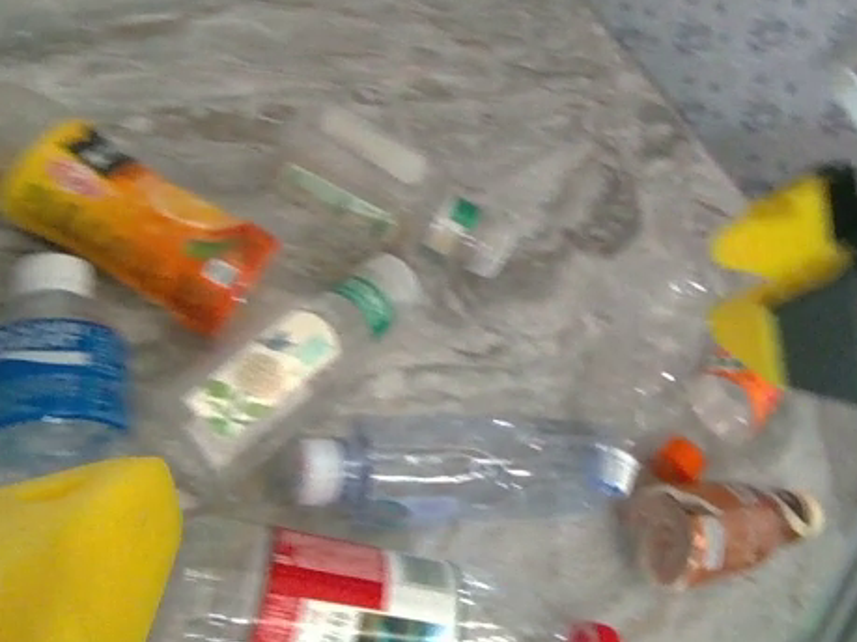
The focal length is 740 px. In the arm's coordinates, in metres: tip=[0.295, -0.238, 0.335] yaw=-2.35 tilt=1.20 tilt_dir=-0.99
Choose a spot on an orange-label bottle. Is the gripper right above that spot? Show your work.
Orange-label bottle: pixel (71, 191)
Where the gripper would land: below the picture
Gap right in the picture ≈ -0.125 m
Gap up in the picture ≈ 0.206 m
Picture right, in the arm's axes = (cos(yaw), sin(yaw)) = (cos(-2.35), sin(-2.35)) = (-0.703, -0.711)
Picture up, in the arm's axes = (-sin(yaw), cos(yaw)) = (0.711, -0.703)
Move = gap right * picture right + gap up * picture up = -0.125 * (-0.703, -0.711) + 0.206 * (0.711, -0.703) = (0.234, -0.056) m
Target = tip + move = (0.295, -0.238) + (0.234, -0.056) = (0.529, -0.294) m
Distance to move = sqrt(0.234^2 + (-0.056)^2) = 0.241 m
Lined up (within 0.02 m)? 0.241 >= 0.02, so no
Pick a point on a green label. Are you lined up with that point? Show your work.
Green label: pixel (366, 297)
Where the gripper would land: below the picture
Gap right in the picture ≈ 0.030 m
Gap up in the picture ≈ 0.201 m
Picture right, in the arm's axes = (cos(yaw), sin(yaw)) = (cos(-2.35), sin(-2.35)) = (-0.703, -0.711)
Picture up, in the arm's axes = (-sin(yaw), cos(yaw)) = (0.711, -0.703)
Move = gap right * picture right + gap up * picture up = 0.030 * (-0.703, -0.711) + 0.201 * (0.711, -0.703) = (0.122, -0.163) m
Target = tip + move = (0.295, -0.238) + (0.122, -0.163) = (0.417, -0.401) m
Distance to move = sqrt(0.122^2 + (-0.163)^2) = 0.204 m
Lined up (within 0.02 m)? 0.204 >= 0.02, so no
